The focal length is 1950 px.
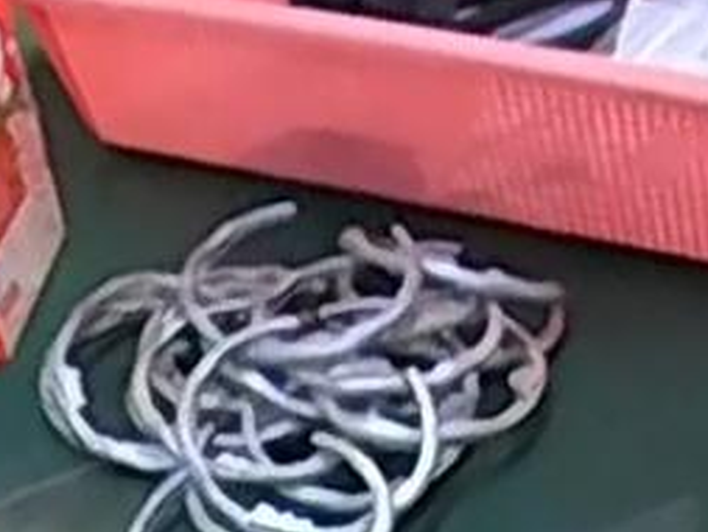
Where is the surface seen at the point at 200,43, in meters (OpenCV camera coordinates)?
(-0.044, -0.064, 0.560)

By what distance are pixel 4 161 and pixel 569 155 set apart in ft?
0.530

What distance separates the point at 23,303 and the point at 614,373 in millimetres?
174

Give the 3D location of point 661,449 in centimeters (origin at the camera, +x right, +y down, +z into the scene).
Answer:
(8.0, 4.7, 50.2)

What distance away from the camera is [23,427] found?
0.540 metres

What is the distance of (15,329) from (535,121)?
0.531ft

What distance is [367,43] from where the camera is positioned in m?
0.529

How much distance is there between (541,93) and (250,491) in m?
0.130

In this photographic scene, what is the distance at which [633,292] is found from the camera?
553 mm

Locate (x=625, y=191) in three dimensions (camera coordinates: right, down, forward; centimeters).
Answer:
(7.5, -2.1, 53.7)

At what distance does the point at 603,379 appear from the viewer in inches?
20.59

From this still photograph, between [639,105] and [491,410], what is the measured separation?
8.8 centimetres

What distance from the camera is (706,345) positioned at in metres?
0.538

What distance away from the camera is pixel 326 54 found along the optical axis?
53.8cm

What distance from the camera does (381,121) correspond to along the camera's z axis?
55.2 centimetres

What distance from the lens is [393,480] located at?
0.478 metres

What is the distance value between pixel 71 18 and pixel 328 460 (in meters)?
0.181

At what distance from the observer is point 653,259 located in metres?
0.554
